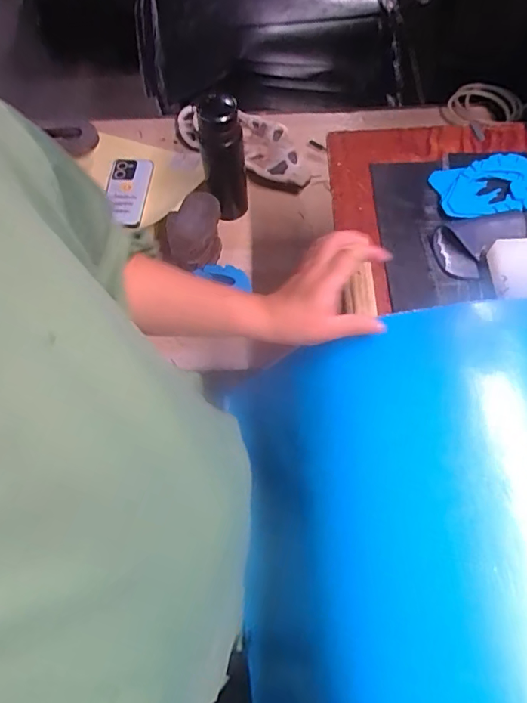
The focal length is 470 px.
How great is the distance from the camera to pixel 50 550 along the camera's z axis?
0.626 feet

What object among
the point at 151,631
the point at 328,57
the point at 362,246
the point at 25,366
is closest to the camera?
the point at 25,366

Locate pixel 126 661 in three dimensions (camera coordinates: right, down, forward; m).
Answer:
(-0.062, 0.141, 0.215)

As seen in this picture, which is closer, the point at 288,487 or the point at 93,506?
the point at 93,506

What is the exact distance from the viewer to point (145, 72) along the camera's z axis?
1220 millimetres

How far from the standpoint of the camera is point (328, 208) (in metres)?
0.941

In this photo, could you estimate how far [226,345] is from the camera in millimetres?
780

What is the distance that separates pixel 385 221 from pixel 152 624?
1.636 feet

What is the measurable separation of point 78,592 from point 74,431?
67 mm

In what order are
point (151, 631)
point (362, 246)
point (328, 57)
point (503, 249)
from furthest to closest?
point (328, 57)
point (503, 249)
point (362, 246)
point (151, 631)

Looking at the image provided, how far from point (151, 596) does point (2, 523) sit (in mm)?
85

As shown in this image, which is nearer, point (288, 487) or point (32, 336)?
point (32, 336)

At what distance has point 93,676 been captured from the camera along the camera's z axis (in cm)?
20.2

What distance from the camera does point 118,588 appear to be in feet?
0.702

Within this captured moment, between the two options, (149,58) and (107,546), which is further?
(149,58)

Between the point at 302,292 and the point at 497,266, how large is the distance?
9.40 inches

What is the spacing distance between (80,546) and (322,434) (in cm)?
32.1

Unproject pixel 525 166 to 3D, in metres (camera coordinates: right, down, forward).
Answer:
(0.324, -0.228, 0.584)

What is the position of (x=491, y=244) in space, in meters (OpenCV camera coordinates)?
(0.254, -0.119, 0.526)

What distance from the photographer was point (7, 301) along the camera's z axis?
0.200 m

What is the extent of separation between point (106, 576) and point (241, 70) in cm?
119.2

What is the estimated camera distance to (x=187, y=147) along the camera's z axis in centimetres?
100.8

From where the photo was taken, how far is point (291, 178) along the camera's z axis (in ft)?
2.973
